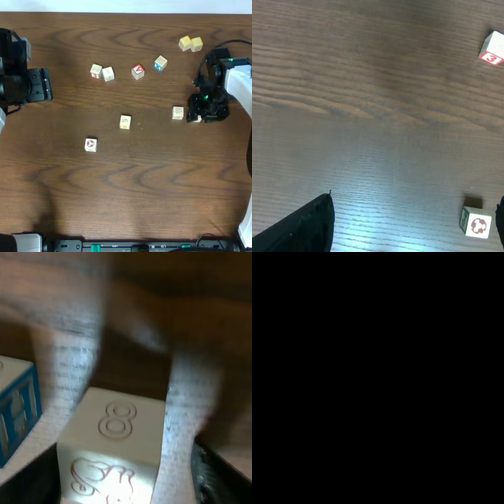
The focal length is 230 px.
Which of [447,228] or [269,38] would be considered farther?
[269,38]

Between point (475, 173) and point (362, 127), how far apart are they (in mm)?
171

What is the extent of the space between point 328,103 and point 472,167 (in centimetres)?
21.9

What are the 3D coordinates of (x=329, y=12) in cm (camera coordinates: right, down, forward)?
(-6.4, -15.6, 32.5)

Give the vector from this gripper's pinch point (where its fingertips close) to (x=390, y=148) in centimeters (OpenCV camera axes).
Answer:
(0.3, -0.3, 21.9)

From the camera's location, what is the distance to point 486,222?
0.271 m

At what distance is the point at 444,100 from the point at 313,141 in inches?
7.33

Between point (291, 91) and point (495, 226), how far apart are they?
0.340 m

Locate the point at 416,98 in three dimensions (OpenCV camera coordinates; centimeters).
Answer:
(5.5, -3.9, 31.4)

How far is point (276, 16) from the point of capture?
32.9 centimetres

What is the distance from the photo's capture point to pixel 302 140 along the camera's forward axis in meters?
0.320

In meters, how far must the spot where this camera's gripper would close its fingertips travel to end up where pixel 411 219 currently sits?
0.236

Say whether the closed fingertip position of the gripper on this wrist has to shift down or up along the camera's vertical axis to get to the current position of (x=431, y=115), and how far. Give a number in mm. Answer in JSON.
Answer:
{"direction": "up", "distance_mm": 48}

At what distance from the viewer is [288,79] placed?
0.324 meters

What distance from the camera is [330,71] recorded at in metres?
0.322

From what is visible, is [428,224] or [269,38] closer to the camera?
[428,224]

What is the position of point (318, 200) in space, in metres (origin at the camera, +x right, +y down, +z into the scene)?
(-0.022, 0.028, 0.090)

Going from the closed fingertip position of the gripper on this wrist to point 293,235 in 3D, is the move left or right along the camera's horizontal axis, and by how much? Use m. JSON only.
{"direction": "left", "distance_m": 0.040}

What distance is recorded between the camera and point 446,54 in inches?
12.34

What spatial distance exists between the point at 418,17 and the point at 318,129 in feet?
0.683

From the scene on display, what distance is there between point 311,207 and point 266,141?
10.51 inches

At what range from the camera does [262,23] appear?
0.329m

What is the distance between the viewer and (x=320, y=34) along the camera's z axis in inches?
12.77

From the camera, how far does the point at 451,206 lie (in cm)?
30.6
